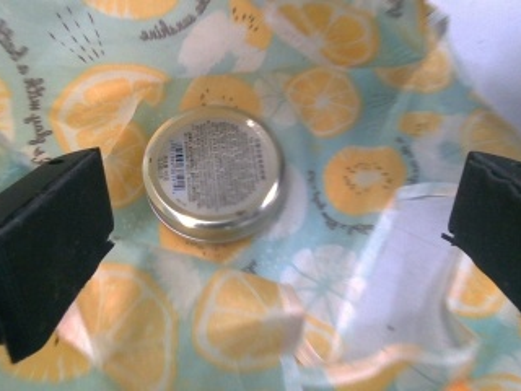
<question>Planning a pinch grasp on the round gold tin: how wide is it in centimeters? Leave out the unit.</question>
<answer>6.8</answer>
<question>distance from camera to the round gold tin in centimeters? Leave out the unit.</question>
<answer>17.2</answer>
